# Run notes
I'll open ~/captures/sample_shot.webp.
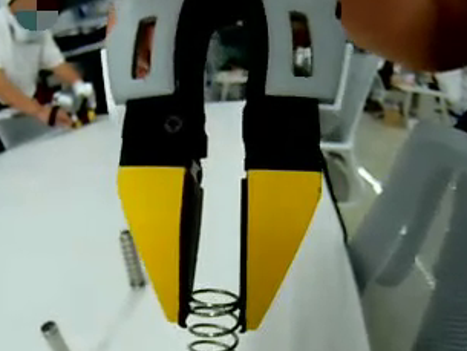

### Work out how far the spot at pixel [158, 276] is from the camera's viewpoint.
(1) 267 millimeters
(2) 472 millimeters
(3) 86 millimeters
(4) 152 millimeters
3

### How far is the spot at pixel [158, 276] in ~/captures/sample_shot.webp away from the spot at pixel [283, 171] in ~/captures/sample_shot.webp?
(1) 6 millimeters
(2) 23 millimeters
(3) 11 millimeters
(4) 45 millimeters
4

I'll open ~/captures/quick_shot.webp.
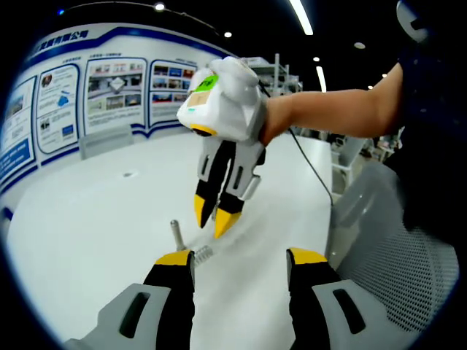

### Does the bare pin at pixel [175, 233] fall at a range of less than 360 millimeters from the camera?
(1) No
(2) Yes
2

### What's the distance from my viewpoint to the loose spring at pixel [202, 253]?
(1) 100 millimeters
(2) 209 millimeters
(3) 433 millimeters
2

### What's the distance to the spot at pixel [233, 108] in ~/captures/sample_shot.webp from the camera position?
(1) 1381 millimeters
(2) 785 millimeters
1

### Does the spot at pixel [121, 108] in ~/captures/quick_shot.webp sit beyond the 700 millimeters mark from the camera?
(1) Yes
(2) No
1

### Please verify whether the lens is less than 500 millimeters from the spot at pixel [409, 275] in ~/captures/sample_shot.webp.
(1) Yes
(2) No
1

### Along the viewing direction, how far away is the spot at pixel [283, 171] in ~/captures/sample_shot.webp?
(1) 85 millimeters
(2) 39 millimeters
1

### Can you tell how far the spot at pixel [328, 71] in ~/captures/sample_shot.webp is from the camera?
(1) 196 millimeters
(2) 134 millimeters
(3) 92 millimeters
3

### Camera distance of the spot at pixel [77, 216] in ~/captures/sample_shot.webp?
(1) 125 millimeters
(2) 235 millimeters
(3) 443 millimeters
3

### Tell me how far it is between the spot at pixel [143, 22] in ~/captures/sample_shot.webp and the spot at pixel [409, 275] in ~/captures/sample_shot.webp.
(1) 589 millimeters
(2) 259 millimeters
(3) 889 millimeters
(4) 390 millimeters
2

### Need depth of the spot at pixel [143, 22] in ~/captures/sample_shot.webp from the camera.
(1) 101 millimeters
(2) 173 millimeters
1

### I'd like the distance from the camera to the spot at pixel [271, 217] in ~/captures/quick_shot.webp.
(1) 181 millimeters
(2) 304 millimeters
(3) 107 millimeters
2

